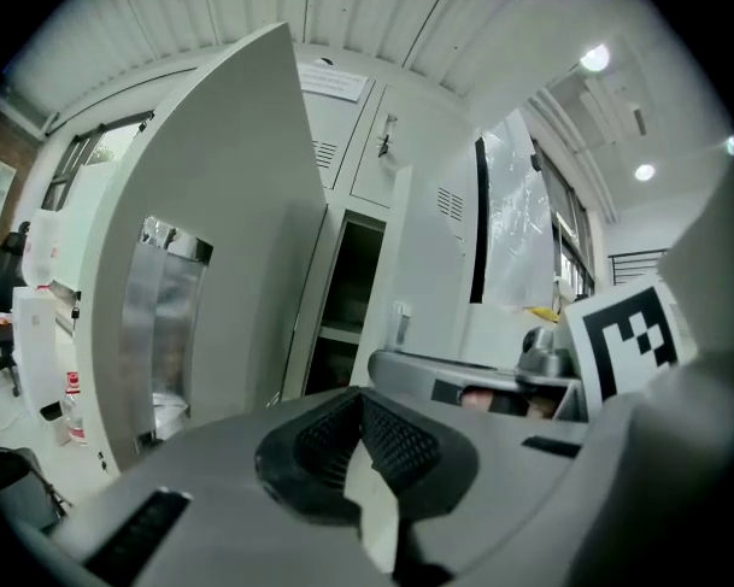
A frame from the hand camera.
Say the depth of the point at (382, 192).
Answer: 323 mm
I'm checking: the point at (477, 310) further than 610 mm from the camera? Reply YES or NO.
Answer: NO
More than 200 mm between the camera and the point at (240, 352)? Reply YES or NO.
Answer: NO
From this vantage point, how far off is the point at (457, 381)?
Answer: 83 mm
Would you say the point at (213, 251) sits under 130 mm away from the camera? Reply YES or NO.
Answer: YES
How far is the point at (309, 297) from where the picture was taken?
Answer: 281 mm
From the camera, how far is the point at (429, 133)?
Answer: 369 mm
